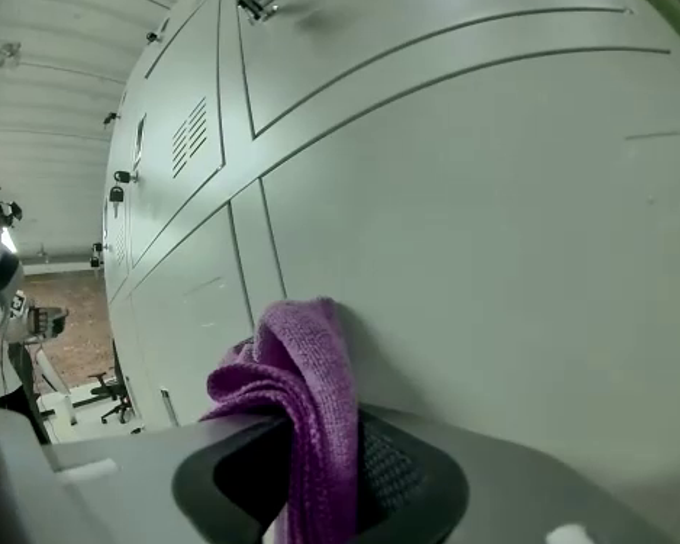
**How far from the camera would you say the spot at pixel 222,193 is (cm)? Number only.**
14.3

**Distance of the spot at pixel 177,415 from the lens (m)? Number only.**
0.205

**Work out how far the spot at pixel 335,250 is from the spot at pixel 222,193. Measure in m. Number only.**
0.102

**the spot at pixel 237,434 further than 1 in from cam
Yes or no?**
Yes

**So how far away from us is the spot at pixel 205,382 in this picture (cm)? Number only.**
16.2

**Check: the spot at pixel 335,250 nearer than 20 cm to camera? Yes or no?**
Yes

